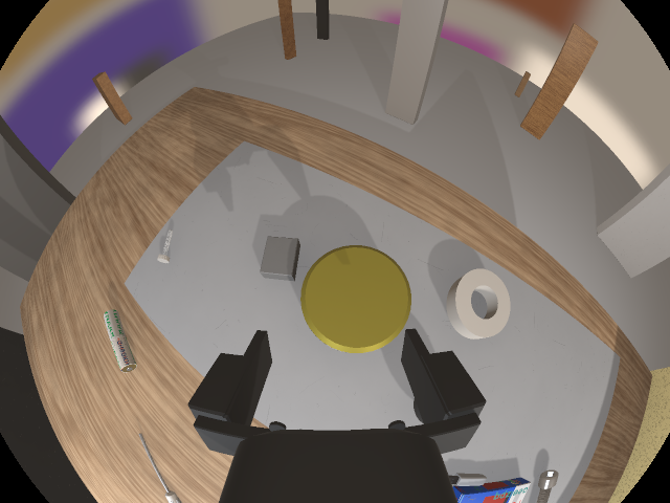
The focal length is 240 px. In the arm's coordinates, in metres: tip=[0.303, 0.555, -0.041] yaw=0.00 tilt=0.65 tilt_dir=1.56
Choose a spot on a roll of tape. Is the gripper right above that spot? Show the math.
Roll of tape: at (492, 298)
Where the gripper would land if lowered vertically: (336, 348)
Offset right in the image ≈ 0.151 m
Offset up in the image ≈ 0.033 m
Image right, in the arm's axes = (cos(yaw), sin(yaw)) = (cos(0.00), sin(0.00)) = (1.000, 0.000)
Image up, in the arm's axes = (-sin(yaw), cos(yaw)) = (0.000, 1.000)
Move = offset right × image right + offset up × image up = 0.151 × (1.000, 0.000) + 0.033 × (0.000, 1.000) = (0.151, 0.033) m
Target = tip + move = (0.303, 0.555) + (0.151, 0.033) = (0.454, 0.588) m
Length of the move = √(0.151² + 0.033²) = 0.155 m
Lined up (within 0.02 m)? 0.155 ≥ 0.02, so no
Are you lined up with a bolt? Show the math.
Bolt: at (163, 257)
Where the gripper would land if lowered vertically: (336, 348)
Offset right in the image ≈ -0.183 m
Offset up in the image ≈ 0.079 m
Image right, in the arm's axes = (cos(yaw), sin(yaw)) = (cos(0.00), sin(0.00)) = (1.000, 0.000)
Image up, in the arm's axes = (-sin(yaw), cos(yaw)) = (0.000, 1.000)
Move = offset right × image right + offset up × image up = -0.183 × (1.000, 0.000) + 0.079 × (0.000, 1.000) = (-0.183, 0.079) m
Target = tip + move = (0.303, 0.555) + (-0.183, 0.079) = (0.120, 0.634) m
Length of the move = √((-0.183)² + 0.079²) = 0.199 m
Lined up (within 0.02 m)? 0.199 ≥ 0.02, so no
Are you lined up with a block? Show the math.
Block: at (281, 258)
Where the gripper would land if lowered vertically: (336, 348)
Offset right in the image ≈ -0.047 m
Offset up in the image ≈ 0.076 m
Image right, in the arm's axes = (cos(yaw), sin(yaw)) = (cos(0.00), sin(0.00)) = (1.000, 0.000)
Image up, in the arm's axes = (-sin(yaw), cos(yaw)) = (0.000, 1.000)
Move = offset right × image right + offset up × image up = -0.047 × (1.000, 0.000) + 0.076 × (0.000, 1.000) = (-0.047, 0.076) m
Target = tip + move = (0.303, 0.555) + (-0.047, 0.076) = (0.256, 0.631) m
Length of the move = √((-0.047)² + 0.076²) = 0.089 m
Lined up (within 0.02 m)? 0.089 ≥ 0.02, so no
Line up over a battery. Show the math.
Battery: at (119, 341)
Where the gripper would land if lowered vertically: (336, 348)
Offset right in the image ≈ -0.228 m
Offset up in the image ≈ -0.019 m (measured parallel to the ground, though from here the point appears above the landing spot)
Image right, in the arm's axes = (cos(yaw), sin(yaw)) = (cos(0.00), sin(0.00)) = (1.000, 0.000)
Image up, in the arm's axes = (-sin(yaw), cos(yaw)) = (0.000, 1.000)
Move = offset right × image right + offset up × image up = -0.228 × (1.000, 0.000) + (-0.019) × (0.000, 1.000) = (-0.228, -0.019) m
Target = tip + move = (0.303, 0.555) + (-0.228, -0.019) = (0.075, 0.536) m
Length of the move = √((-0.228)² + (-0.019)²) = 0.229 m
Already lined up (within 0.02 m)? 0.229 ≥ 0.02, so no
